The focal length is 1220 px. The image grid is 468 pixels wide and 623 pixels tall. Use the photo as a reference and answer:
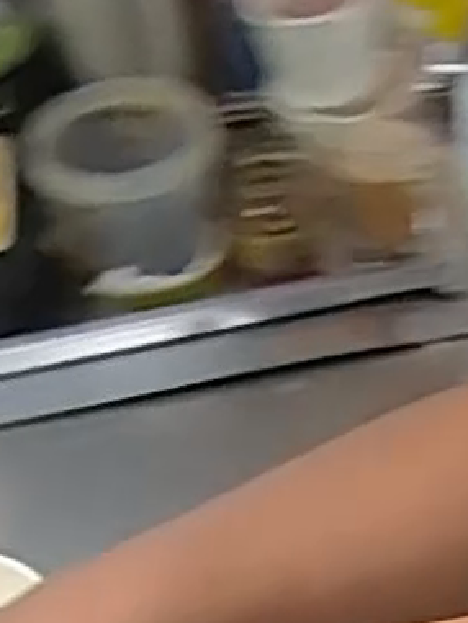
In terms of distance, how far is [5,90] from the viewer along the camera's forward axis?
84.7cm

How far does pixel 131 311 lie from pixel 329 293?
0.437 feet

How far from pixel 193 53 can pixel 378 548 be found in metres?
0.595

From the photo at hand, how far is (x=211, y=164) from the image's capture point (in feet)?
2.640

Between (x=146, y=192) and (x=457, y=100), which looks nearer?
(x=146, y=192)

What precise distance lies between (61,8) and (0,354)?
259 mm

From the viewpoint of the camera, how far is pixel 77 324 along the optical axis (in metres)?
0.811

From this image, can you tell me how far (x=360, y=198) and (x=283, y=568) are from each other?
478mm

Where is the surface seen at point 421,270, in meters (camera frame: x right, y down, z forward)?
(0.127, -0.028, 0.817)

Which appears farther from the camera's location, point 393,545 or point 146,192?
point 146,192

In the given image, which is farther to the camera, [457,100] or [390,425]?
[457,100]

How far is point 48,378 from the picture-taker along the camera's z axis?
798 millimetres

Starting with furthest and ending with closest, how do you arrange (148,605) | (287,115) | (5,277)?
(287,115) > (5,277) > (148,605)

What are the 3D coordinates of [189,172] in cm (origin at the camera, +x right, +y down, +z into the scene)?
(-2.9, -9.1, 80.1)

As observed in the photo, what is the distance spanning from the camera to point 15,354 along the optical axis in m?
0.803

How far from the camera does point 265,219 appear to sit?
0.821 meters

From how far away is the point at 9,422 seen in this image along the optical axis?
0.786 m

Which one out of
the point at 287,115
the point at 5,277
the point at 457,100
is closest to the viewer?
the point at 5,277

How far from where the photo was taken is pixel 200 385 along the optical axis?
791 mm

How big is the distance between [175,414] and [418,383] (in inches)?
6.31

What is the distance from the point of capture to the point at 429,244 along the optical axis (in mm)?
842

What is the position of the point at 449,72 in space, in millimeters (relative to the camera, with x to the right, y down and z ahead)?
(170, -188, 951)

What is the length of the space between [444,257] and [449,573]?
46.5 cm
